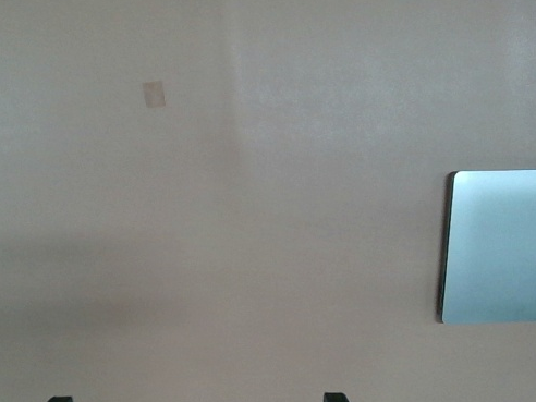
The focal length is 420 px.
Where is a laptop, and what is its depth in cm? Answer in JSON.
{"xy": [509, 230], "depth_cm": 56.4}
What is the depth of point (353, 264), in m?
0.567
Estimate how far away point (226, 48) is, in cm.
50.7
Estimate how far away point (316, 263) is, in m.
0.564
